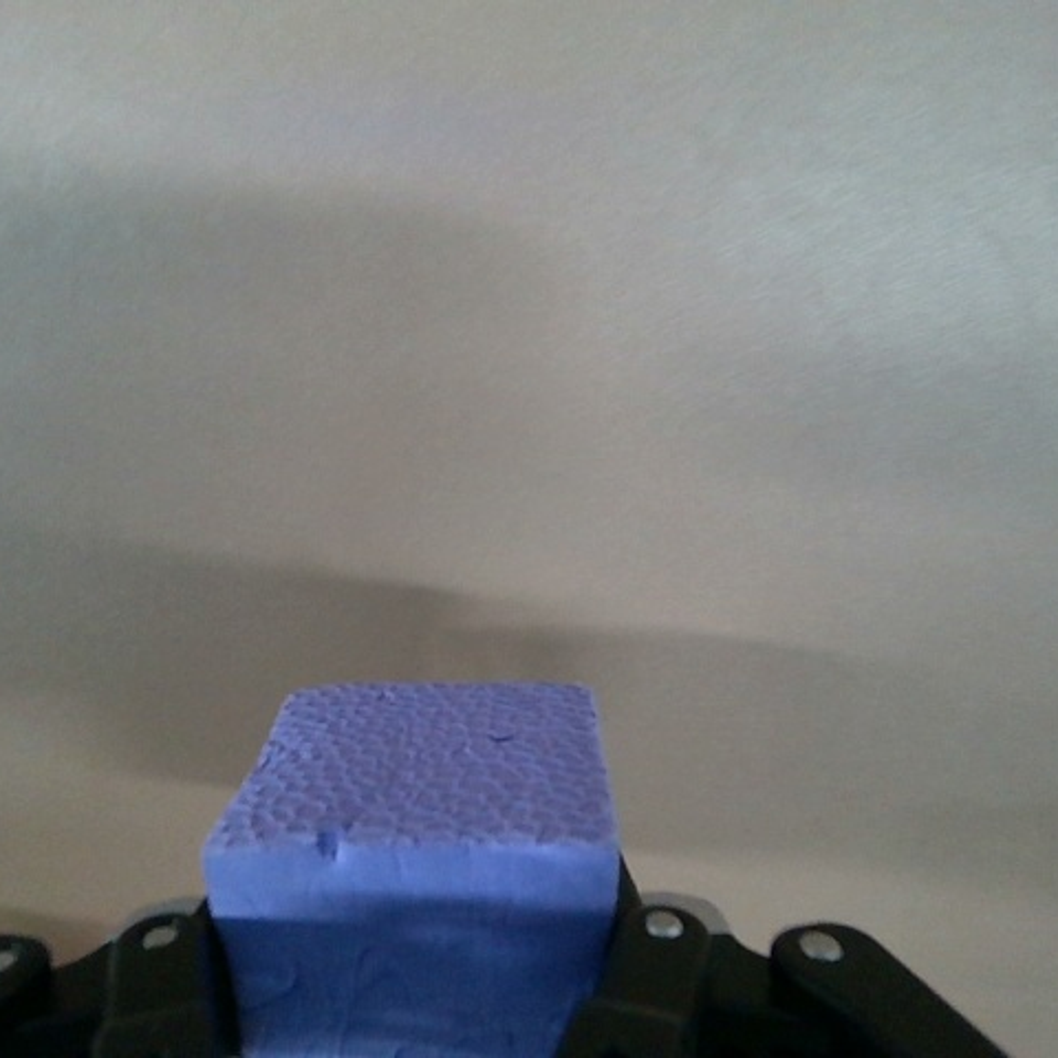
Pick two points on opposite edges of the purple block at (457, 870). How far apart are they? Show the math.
True size: about 5.6 cm
Endpoints: (206, 870), (616, 870)
Size in the image = 616 - 206 = 410 px
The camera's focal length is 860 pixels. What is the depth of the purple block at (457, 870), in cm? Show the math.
Distance from the camera = focal length * true size / size in the image = 860 * 5.6 / 410 = 11.7 cm
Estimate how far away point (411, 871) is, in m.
0.115
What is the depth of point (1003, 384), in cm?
19.6
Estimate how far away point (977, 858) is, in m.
0.238
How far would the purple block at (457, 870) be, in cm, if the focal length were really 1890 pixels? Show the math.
Distance from the camera = focal length * true size / size in the image = 1890 * 5.6 / 410 = 25.8 cm
